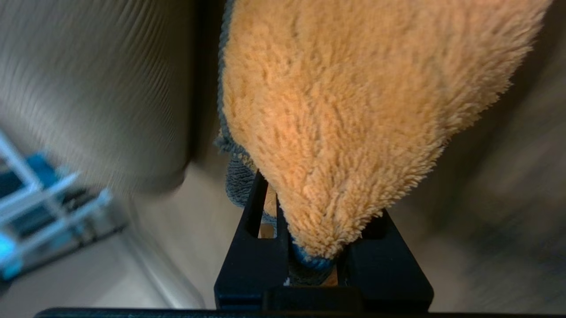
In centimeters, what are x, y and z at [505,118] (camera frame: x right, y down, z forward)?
(7.9, -1.4, 9.9)

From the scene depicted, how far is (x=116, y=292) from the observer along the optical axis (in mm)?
1566

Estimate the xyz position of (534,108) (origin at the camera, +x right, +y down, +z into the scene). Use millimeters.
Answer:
(84, -16, 93)

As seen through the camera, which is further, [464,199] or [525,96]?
[464,199]

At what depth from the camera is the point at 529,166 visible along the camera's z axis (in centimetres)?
10.6

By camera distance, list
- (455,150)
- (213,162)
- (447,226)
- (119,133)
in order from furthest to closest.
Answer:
(213,162)
(119,133)
(447,226)
(455,150)

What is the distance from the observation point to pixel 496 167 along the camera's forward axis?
11.3cm

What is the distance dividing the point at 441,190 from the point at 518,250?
4.1 centimetres

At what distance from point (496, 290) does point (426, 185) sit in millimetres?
68

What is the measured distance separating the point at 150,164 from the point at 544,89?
21.8cm

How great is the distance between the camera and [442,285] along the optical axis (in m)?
0.17

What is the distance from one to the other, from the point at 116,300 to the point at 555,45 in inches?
78.63

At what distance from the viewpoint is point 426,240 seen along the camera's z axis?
16.0 cm

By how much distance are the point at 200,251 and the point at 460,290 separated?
505 mm

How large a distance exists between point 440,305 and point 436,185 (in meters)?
0.11

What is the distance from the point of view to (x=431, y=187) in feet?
0.45

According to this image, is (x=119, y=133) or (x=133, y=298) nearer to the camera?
(x=119, y=133)

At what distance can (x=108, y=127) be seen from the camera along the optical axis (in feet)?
0.55

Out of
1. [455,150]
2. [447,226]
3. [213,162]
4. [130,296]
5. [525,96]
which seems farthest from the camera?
[130,296]

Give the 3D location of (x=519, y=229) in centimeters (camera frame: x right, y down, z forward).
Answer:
(10.3, 3.1, 12.2)

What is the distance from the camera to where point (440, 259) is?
16.2cm

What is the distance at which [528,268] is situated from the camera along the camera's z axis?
0.13 metres

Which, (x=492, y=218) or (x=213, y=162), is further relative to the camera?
(x=213, y=162)
